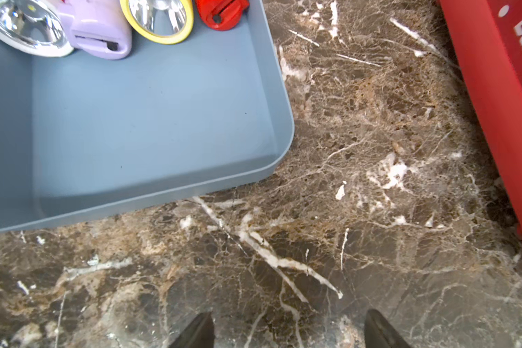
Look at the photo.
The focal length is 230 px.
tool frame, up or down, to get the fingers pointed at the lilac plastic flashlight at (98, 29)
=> up
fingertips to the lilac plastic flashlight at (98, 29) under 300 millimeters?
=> yes
